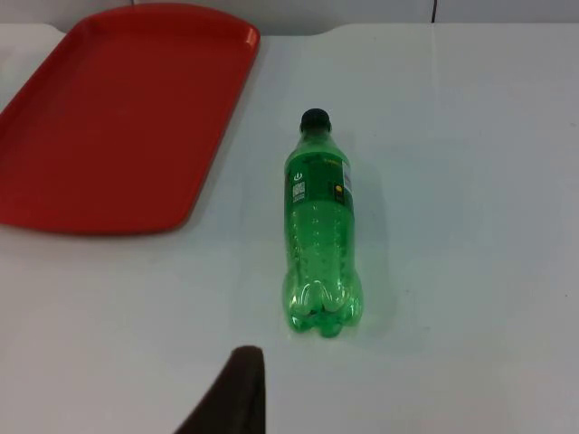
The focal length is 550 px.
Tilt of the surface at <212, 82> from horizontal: 0°
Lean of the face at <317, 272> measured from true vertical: 71°
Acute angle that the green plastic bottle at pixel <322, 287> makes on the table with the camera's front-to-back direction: 5°
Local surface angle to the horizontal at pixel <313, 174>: 3°
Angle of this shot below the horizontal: 49°
